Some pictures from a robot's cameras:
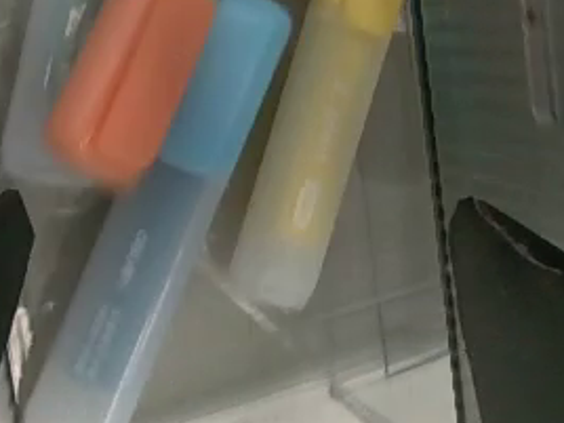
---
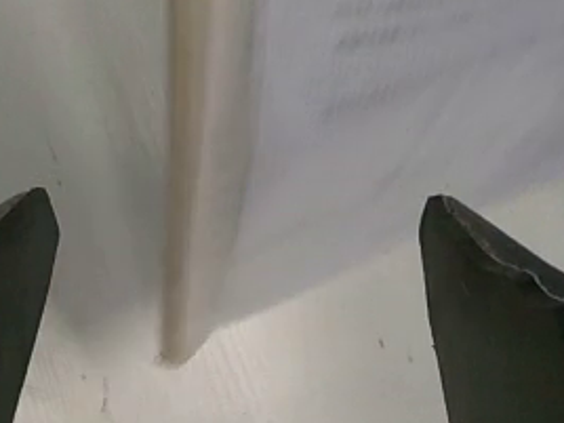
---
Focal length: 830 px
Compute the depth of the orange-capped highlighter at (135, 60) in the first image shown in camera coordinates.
The depth at the orange-capped highlighter at (135, 60) in the first image shown is 163 mm.
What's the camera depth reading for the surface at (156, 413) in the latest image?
In camera coordinates, the surface at (156, 413) in the latest image has a depth of 406 mm.
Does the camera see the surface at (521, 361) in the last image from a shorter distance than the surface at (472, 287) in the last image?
yes
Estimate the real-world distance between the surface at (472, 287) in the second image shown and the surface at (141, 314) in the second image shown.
The distance separating the surface at (472, 287) in the second image shown and the surface at (141, 314) in the second image shown is roughly 308 mm.
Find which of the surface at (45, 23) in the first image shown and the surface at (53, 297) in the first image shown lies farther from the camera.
Of the pair the surface at (45, 23) in the first image shown and the surface at (53, 297) in the first image shown, the one farther out is the surface at (53, 297) in the first image shown.
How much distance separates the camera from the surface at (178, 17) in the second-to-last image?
Looking through the camera, the surface at (178, 17) in the second-to-last image is about 166 mm away.
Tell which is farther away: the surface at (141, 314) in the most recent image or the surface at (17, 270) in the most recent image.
Comparing the surface at (17, 270) in the most recent image and the surface at (141, 314) in the most recent image, the more distant object is the surface at (141, 314) in the most recent image.
